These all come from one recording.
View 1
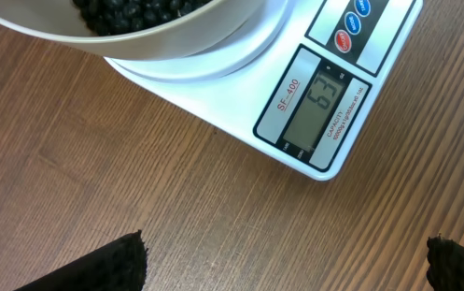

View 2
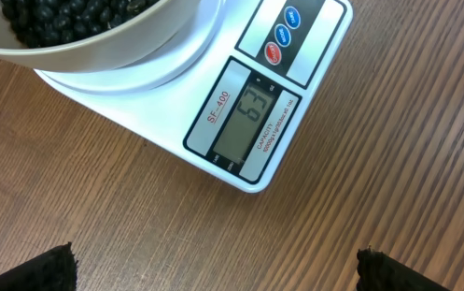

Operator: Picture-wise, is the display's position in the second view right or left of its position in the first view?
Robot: left
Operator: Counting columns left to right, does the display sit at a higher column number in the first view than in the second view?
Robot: yes
